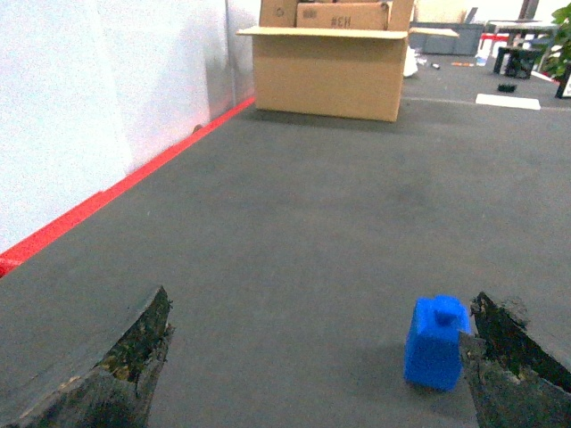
i need the depth for the surface at (308,301)
=> 0.443 metres
How far would I have to move to get from the surface at (145,275) to the surface at (413,144) in a straight line?
=> 0.738 metres
Report the depth value at the surface at (24,341).
=> 0.391 metres
Check which of the surface at (235,78) and the surface at (413,144) is farther from the camera.
=> The surface at (235,78)
Range to the surface at (128,70)?
=> 0.740 metres
